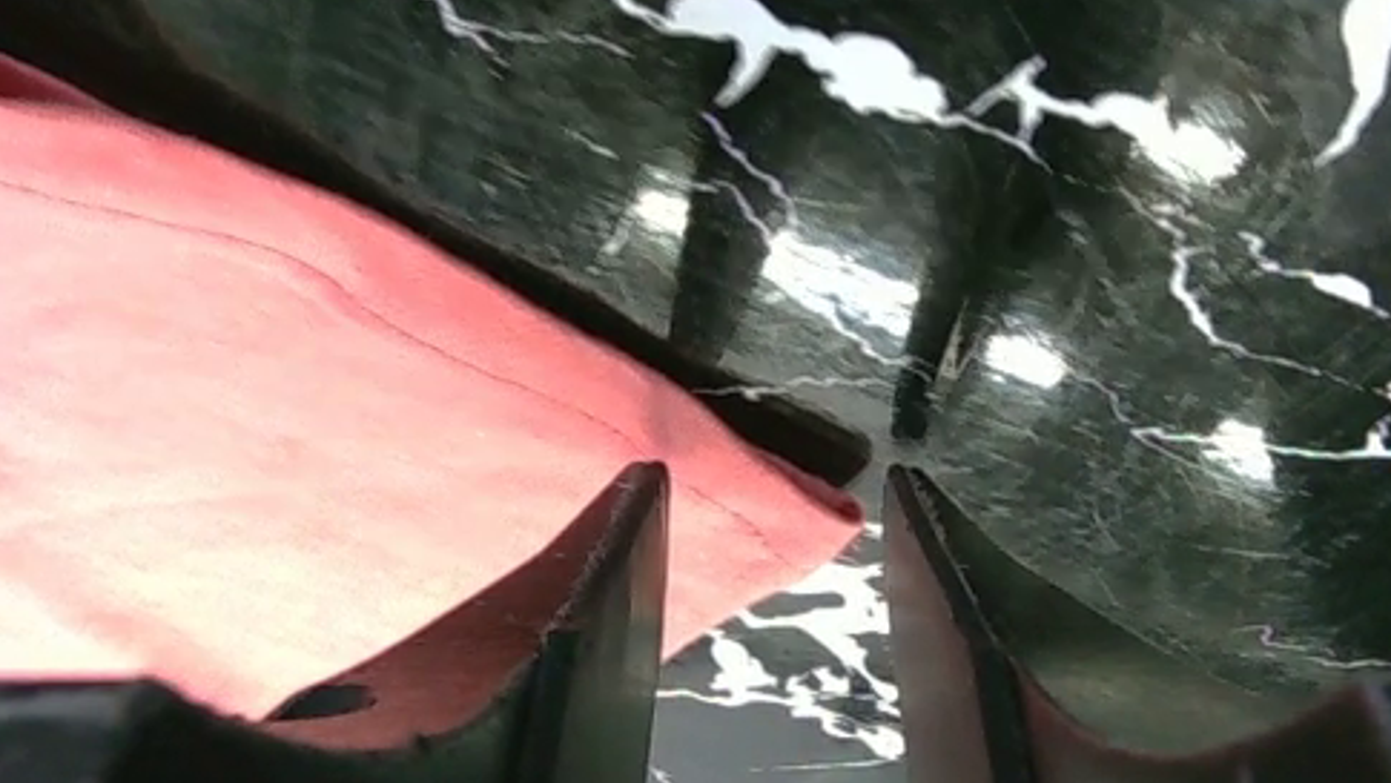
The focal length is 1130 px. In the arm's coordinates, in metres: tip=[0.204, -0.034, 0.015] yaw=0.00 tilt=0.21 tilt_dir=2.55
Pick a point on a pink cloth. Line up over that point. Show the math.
Pink cloth: pixel (196, 428)
Where the gripper would land: (780, 461)
Error right in the picture ≈ -0.092 m
Error up in the picture ≈ -0.012 m (as if seen from straight overhead; perspective puts the point's pixel above the landing spot)
Picture right, in the arm's axes = (cos(yaw), sin(yaw)) = (cos(0.00), sin(0.00)) = (1.000, 0.000)
Picture up, in the arm's axes = (-sin(yaw), cos(yaw)) = (0.000, 1.000)
Move = error right × picture right + error up × picture up = -0.092 × (1.000, 0.000) + (-0.012) × (0.000, 1.000) = (-0.092, -0.012) m
New position = tip + move = (0.204, -0.034) + (-0.092, -0.012) = (0.112, -0.046) m
Distance to move = √((-0.092)² + (-0.012)²) = 0.093 m
Lined up already (within 0.02 m)? 0.093 ≥ 0.02, so no
